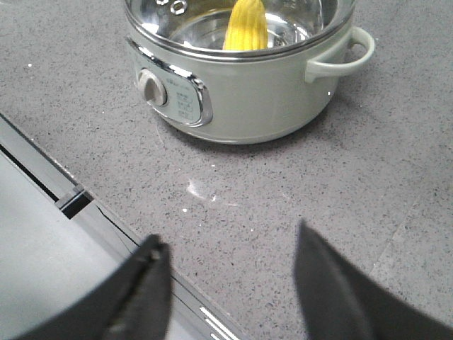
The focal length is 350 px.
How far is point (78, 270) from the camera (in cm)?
112.9
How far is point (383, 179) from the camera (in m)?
0.380
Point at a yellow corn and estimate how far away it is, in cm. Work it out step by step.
Pixel: (245, 35)
Edges: (228, 25), (266, 25)
Size in pixels = 266 - 228 = 38 px
Actual size ≈ 4.4 cm
Depth = focal length * actual size / size in pixels = 350 * 4.4 / 38 = 40.5 cm
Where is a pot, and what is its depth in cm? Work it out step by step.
Pixel: (228, 97)
Edges: (134, 71), (354, 71)
Size in pixels = 354 - 134 = 220 px
Actual size ≈ 21.4 cm
Depth = focal length * actual size / size in pixels = 350 * 21.4 / 220 = 34.0 cm
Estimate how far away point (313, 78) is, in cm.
32.2
